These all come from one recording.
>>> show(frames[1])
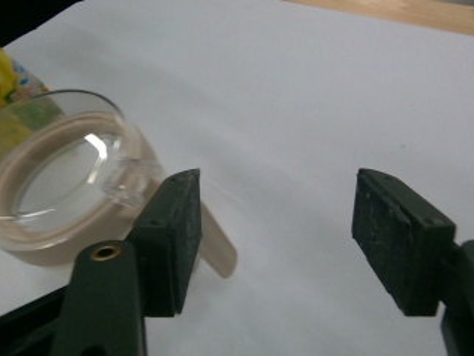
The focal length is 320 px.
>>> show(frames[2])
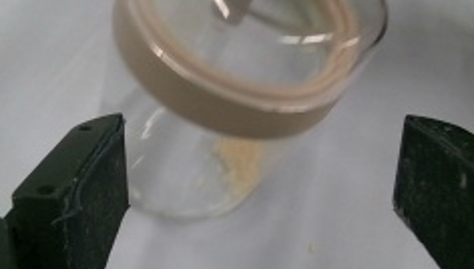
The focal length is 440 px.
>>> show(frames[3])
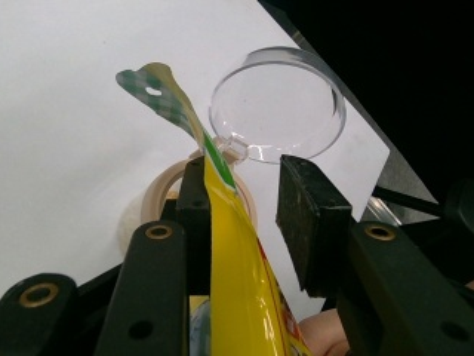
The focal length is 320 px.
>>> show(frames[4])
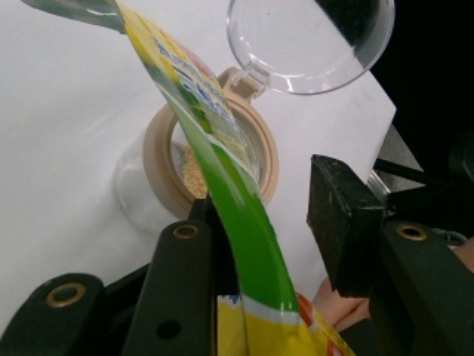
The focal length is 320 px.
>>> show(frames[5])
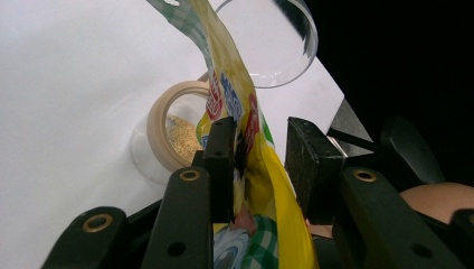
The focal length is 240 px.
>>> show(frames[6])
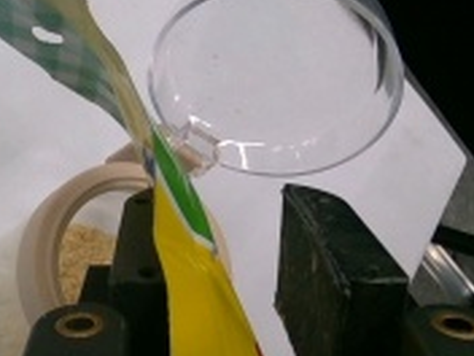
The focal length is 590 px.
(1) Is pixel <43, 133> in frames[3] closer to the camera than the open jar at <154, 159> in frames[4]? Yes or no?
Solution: no
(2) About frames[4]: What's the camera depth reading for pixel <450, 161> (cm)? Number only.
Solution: 36.5
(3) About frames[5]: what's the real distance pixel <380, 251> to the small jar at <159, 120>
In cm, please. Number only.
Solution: 15.8
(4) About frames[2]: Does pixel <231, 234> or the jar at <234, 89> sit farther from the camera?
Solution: pixel <231, 234>
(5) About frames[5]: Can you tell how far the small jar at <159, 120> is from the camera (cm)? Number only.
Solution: 17.8
